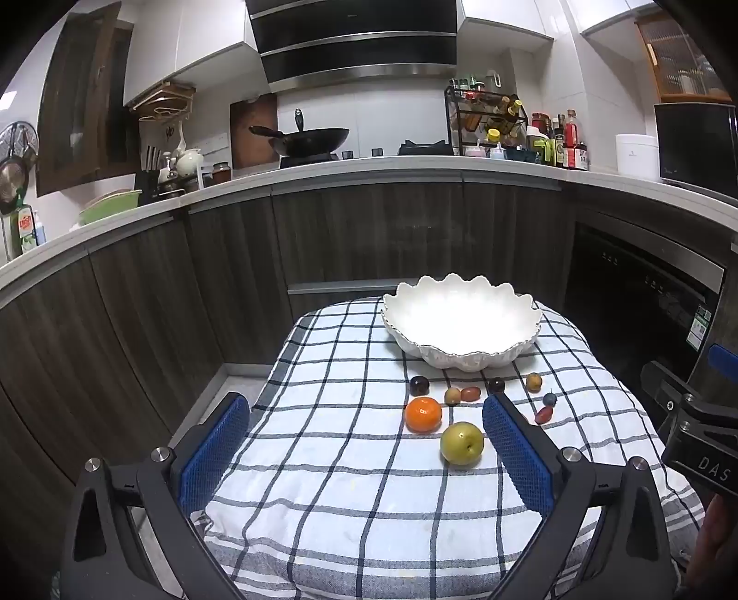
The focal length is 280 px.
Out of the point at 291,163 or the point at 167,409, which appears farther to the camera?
the point at 291,163

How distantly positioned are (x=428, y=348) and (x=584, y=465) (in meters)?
0.316

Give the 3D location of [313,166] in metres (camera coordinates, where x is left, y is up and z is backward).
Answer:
(0.151, 0.428, -0.730)

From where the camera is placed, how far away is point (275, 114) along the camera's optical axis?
43.18 inches

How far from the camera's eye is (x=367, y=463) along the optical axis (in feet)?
0.932

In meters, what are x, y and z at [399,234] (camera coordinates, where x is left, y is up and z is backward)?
(-0.101, 0.244, -0.834)

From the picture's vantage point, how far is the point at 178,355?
2.741 feet

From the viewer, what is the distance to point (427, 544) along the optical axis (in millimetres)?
189

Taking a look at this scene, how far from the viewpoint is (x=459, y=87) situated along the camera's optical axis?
920mm

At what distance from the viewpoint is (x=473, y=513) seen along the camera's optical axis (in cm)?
21.0

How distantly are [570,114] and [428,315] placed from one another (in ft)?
3.093

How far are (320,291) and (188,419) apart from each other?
0.686m

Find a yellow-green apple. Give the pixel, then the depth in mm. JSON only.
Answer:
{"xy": [461, 443], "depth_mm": 253}

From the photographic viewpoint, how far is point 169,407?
74.6 cm

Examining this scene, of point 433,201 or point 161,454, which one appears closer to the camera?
point 161,454

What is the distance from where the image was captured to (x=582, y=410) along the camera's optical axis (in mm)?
290

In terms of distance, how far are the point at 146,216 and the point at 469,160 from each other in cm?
98.3

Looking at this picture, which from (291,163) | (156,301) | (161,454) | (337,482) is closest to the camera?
(161,454)
